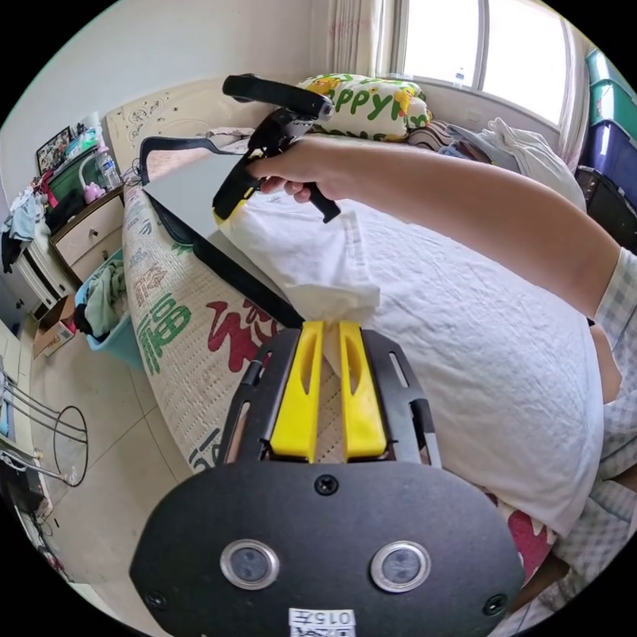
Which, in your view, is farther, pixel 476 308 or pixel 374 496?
pixel 476 308

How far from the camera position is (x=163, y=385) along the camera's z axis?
0.655 ft

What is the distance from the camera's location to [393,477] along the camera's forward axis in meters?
0.045

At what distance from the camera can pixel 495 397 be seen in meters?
0.148

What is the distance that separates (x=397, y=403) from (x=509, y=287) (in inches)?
11.90

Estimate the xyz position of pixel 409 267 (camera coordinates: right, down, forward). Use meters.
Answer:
(0.117, -0.066, 0.255)

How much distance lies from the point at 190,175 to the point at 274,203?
0.612m

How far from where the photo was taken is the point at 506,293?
0.223 m

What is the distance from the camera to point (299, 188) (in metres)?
0.209

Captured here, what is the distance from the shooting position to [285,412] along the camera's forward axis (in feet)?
0.238

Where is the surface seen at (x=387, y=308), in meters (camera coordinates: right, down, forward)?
(0.073, -0.011, 0.218)

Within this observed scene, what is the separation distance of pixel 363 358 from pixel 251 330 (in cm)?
15.7

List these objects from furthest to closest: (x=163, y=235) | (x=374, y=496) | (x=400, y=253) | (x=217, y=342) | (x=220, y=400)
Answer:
(x=163, y=235) → (x=400, y=253) → (x=217, y=342) → (x=220, y=400) → (x=374, y=496)

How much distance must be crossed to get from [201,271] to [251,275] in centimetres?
10.2

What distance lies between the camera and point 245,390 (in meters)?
0.080

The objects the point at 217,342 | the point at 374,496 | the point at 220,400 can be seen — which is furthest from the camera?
the point at 217,342

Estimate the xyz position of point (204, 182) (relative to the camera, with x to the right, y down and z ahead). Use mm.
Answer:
(-371, -431, 550)

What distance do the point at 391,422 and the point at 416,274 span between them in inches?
8.94

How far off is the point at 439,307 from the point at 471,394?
0.330 ft

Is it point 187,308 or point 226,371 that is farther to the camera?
point 187,308

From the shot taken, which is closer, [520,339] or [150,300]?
[520,339]

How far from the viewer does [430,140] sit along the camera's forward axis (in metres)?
1.000

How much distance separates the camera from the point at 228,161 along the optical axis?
2.424ft
